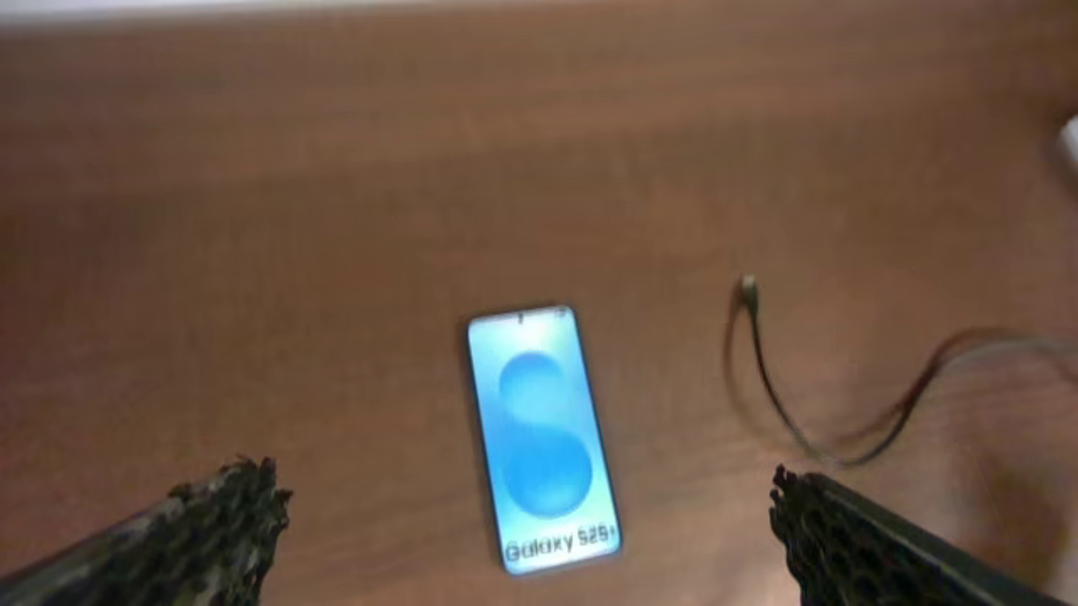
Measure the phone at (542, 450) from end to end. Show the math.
Real span ≈ 15.9 cm
Opposite edges: (516, 312), (564, 563)
Span in pixels = √((564 − 516)² + (563 − 312)²) = 256 px
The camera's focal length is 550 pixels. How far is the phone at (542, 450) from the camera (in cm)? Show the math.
Distance = focal length × real span / span in pixels = 550 × 15.9 / 256 = 34.2 cm
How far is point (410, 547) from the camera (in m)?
0.327
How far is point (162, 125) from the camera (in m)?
0.385
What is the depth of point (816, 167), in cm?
45.3
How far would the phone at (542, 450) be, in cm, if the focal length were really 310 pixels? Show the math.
Distance = focal length × real span / span in pixels = 310 × 15.9 / 256 = 19.3 cm
